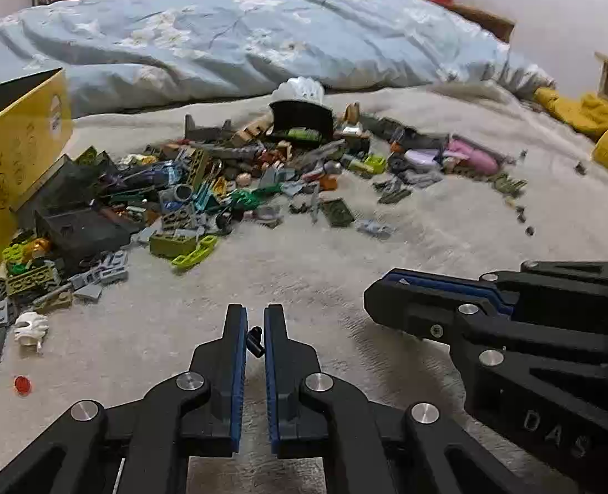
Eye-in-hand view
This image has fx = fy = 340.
The surface at (260, 408) appears at a camera distance of 4.8 inches.
From where the picture was taken, the surface at (238, 276) is about 7.1 inches away.
The camera is separated from the surface at (29, 393) by 4.0 inches.
Compared with the surface at (176, 363), the surface at (122, 97) is farther from the lens by 10.6 inches.
Looking at the surface at (104, 172) and the surface at (137, 316), what sits nearer the lens is the surface at (137, 316).
Going straight from the surface at (29, 393) to the surface at (176, 363) covers 2.8 inches.
